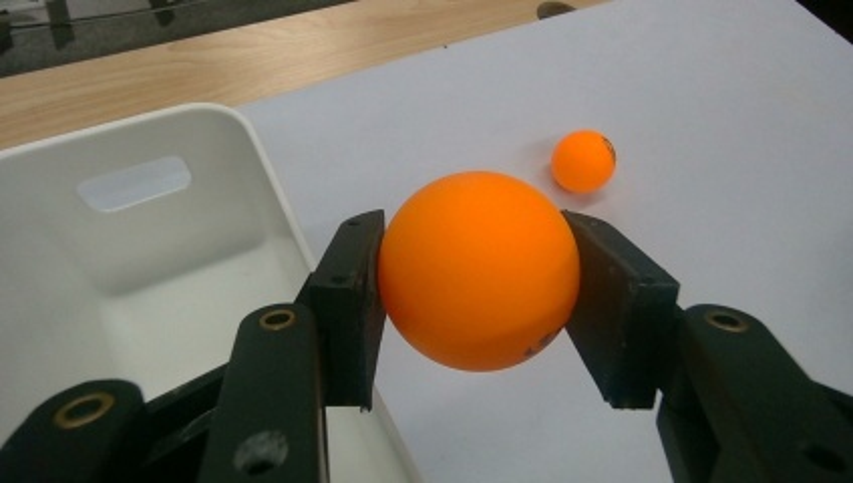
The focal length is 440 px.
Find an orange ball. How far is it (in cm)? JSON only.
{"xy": [584, 153], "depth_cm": 27.0}
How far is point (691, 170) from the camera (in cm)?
32.4
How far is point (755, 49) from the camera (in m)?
0.408
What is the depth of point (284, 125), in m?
0.292
